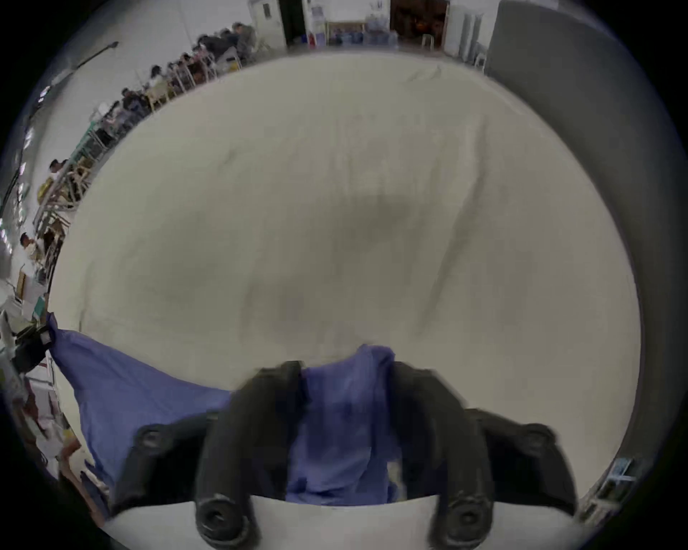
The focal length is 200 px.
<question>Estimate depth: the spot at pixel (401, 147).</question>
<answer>Somewhere near 0.204 m.</answer>
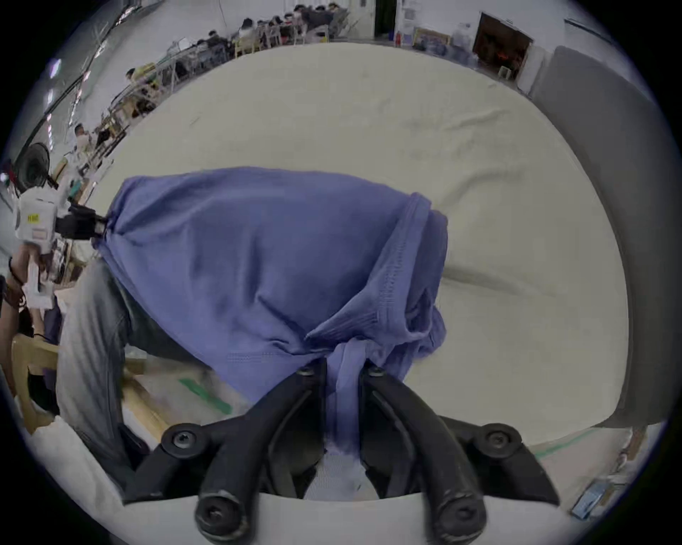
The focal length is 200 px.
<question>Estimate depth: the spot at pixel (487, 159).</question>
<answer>Somewhere near 0.212 m.</answer>
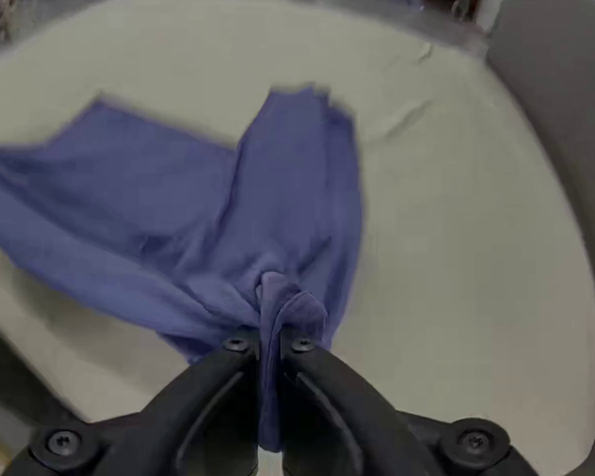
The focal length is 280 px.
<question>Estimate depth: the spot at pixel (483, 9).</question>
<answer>Somewhere near 3.971 m.</answer>
